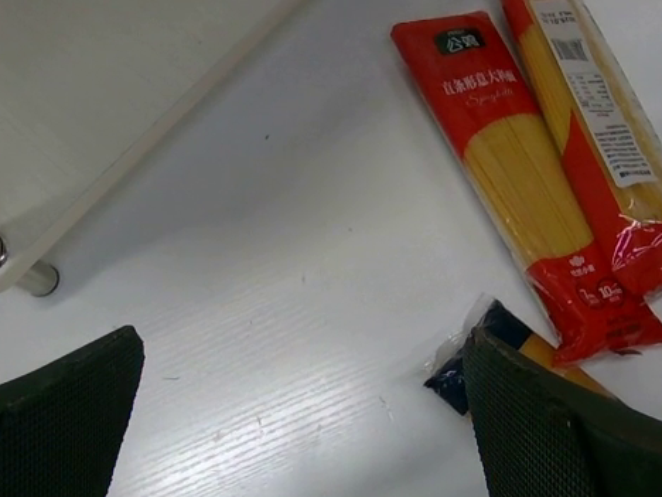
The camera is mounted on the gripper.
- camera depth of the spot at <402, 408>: 0.367 m
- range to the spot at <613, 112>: 0.394 m
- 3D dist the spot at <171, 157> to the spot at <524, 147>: 0.264 m
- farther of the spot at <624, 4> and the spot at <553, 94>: the spot at <624, 4>
